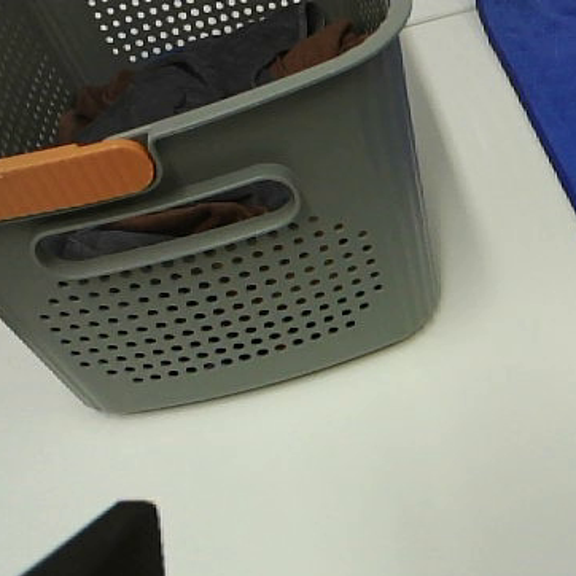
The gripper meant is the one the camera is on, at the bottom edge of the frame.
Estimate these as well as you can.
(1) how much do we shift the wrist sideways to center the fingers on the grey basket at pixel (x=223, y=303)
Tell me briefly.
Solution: From here, 79mm left.
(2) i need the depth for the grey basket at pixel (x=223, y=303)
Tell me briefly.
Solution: 401mm, roughly.
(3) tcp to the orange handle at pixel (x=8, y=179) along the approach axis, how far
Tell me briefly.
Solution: Roughly 218mm ahead of the tips.
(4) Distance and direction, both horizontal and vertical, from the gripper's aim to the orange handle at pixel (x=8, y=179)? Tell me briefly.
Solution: Just 147mm left and 23mm up.
